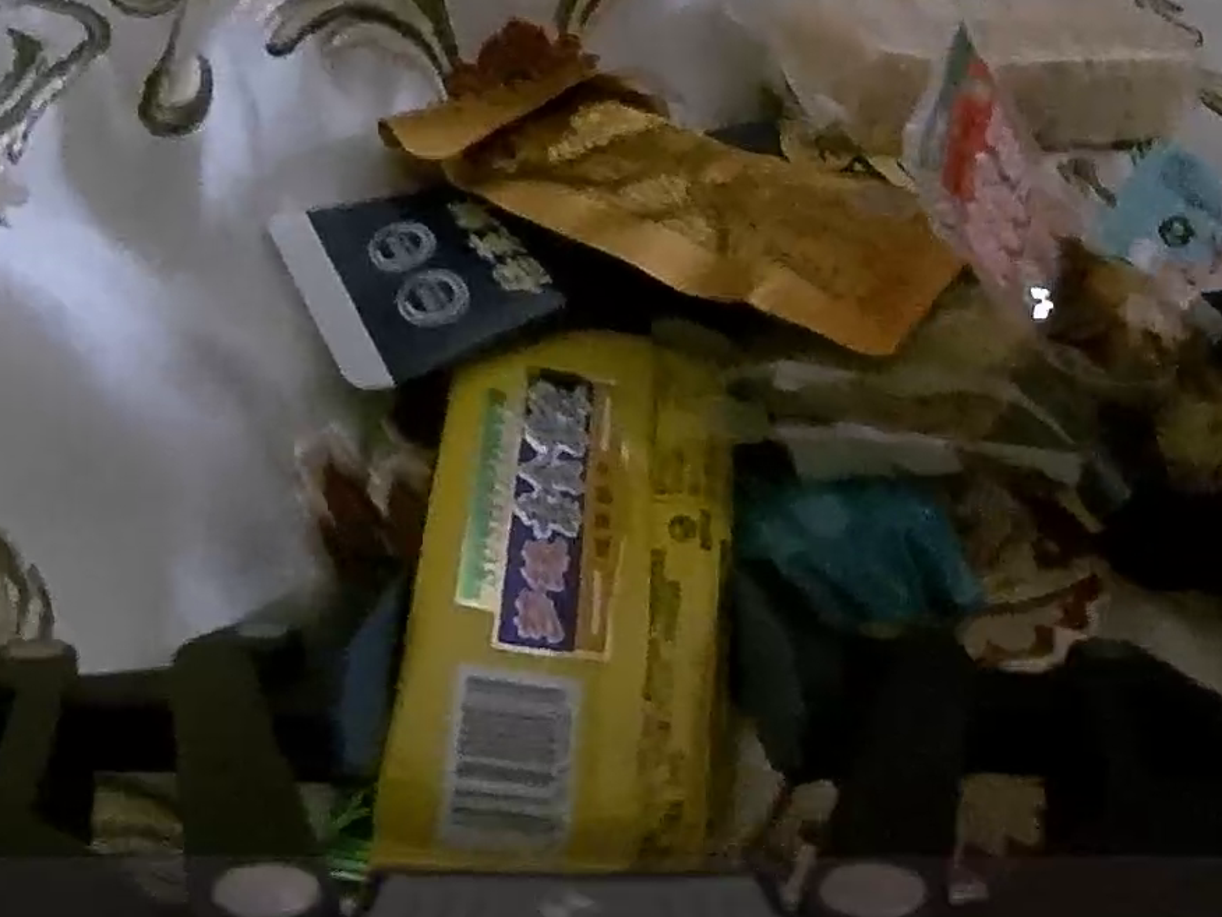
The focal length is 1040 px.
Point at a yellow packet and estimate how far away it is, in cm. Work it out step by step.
Location: (558, 673)
Edges: (414, 594), (715, 618)
Size in pixels = sqrt((715 - 414)**2 + (618 - 594)**2) = 302 px
Actual size ~ 4.3 cm
Distance = focal length * actual size / size in pixels = 1040 * 4.3 / 302 = 14.8 cm
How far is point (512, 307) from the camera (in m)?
0.179
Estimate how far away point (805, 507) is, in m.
0.162
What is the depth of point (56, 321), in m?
0.156
